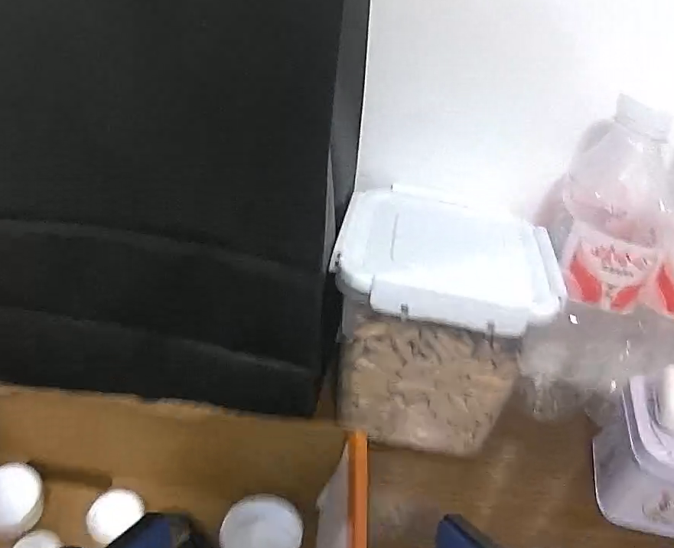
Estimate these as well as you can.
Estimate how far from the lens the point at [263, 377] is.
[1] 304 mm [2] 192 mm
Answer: [1]
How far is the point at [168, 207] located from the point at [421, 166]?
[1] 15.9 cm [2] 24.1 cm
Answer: [1]
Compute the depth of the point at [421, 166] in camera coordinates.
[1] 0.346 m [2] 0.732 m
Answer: [1]
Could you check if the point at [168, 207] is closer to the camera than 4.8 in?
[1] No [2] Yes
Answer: [1]
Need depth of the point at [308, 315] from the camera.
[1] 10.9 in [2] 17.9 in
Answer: [1]
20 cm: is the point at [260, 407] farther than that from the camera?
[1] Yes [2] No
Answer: [1]
